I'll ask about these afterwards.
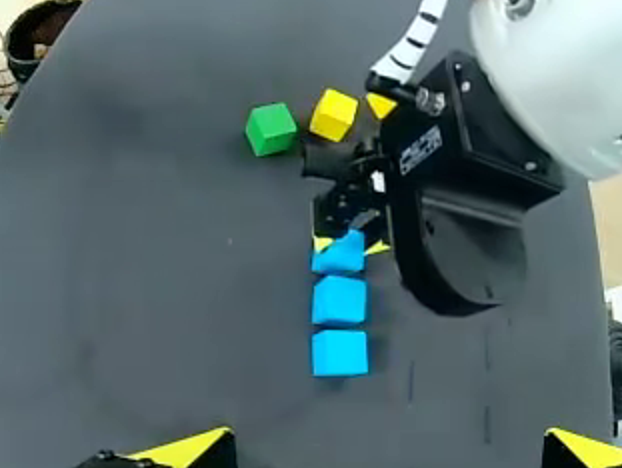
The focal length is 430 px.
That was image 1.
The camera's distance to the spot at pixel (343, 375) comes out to 28.4 centimeters.
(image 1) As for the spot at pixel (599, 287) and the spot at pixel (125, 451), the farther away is the spot at pixel (599, 287).
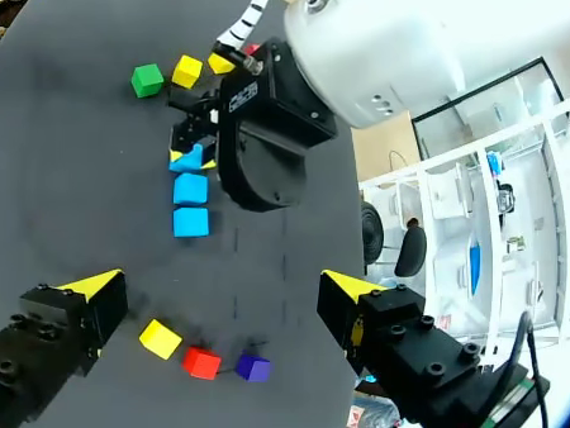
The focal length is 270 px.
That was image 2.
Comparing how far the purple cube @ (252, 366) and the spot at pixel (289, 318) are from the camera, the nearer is the purple cube @ (252, 366).
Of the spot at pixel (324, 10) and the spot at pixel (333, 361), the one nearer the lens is the spot at pixel (324, 10).
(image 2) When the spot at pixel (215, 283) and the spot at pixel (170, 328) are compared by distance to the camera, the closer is the spot at pixel (170, 328).
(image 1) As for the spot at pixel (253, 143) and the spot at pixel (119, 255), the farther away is the spot at pixel (253, 143).
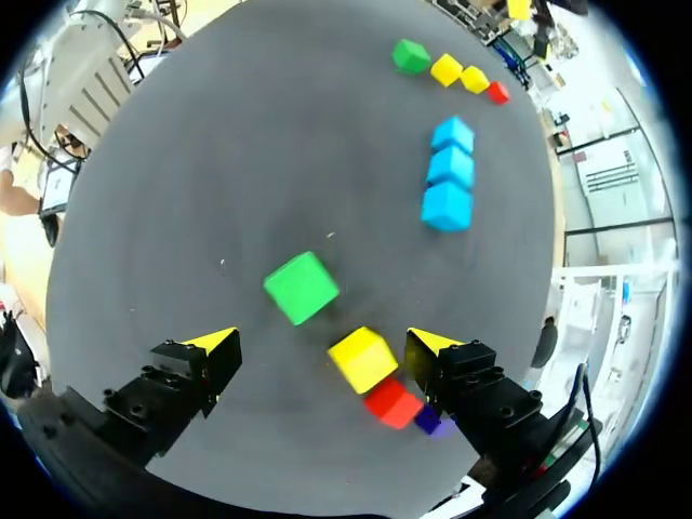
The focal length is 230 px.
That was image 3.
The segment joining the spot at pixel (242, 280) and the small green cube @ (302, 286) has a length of 4.7 centimeters.
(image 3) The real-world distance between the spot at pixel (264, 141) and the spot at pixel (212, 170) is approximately 4.3 centimeters.
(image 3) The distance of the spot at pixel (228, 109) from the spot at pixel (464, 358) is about 21.0 centimeters.
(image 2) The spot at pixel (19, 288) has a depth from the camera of 16.1 centimeters.
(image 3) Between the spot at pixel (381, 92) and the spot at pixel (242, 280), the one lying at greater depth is the spot at pixel (381, 92).
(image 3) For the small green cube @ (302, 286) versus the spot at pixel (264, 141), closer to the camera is the small green cube @ (302, 286).
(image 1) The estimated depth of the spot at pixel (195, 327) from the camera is 28.6 centimeters.
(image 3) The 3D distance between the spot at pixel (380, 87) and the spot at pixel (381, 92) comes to 0.8 centimeters.
